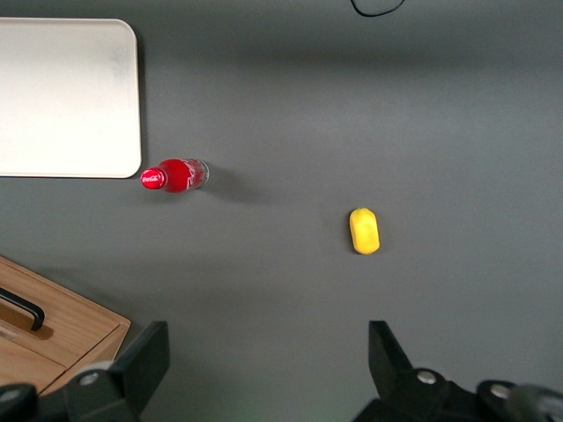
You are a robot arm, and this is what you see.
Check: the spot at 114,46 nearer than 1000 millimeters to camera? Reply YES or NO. YES
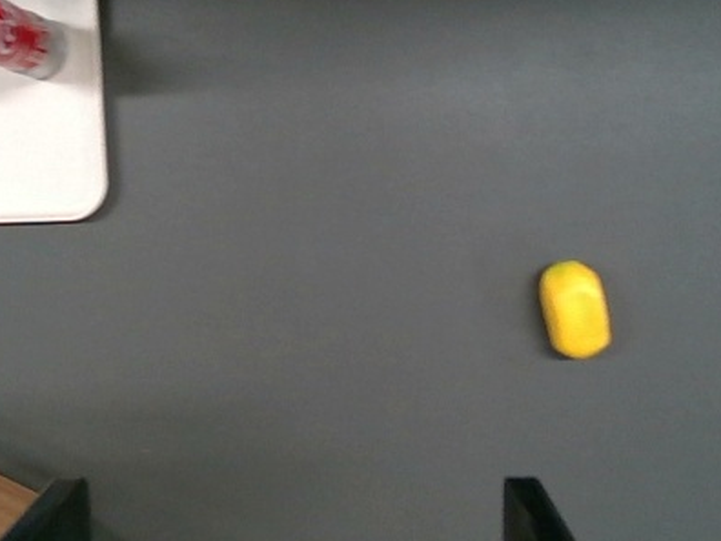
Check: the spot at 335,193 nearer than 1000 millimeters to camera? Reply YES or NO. YES
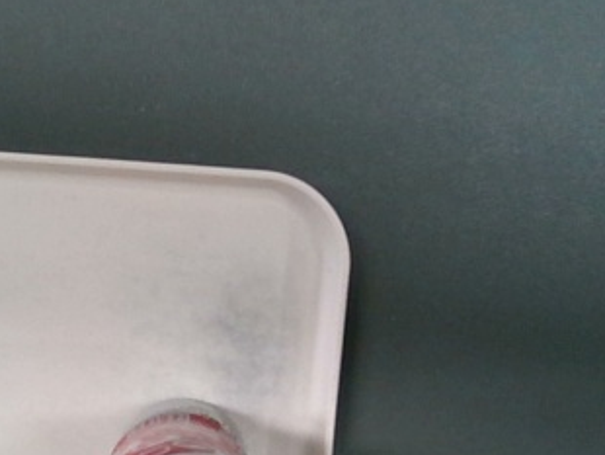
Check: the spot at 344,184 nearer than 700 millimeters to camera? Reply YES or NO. YES
